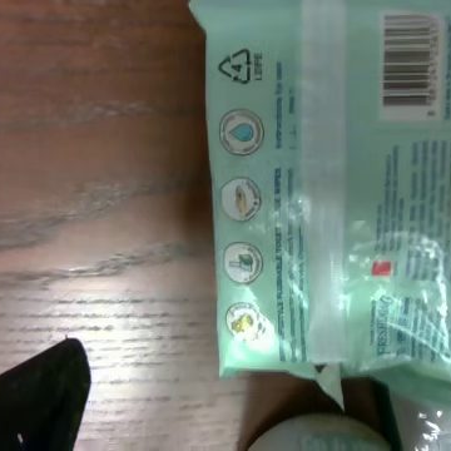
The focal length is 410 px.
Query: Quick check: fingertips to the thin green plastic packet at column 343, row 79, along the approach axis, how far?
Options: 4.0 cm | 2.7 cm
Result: 4.0 cm
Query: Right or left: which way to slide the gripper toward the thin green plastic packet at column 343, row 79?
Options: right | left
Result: right
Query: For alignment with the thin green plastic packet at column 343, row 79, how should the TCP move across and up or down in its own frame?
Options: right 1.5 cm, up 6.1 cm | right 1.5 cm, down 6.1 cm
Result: right 1.5 cm, up 6.1 cm
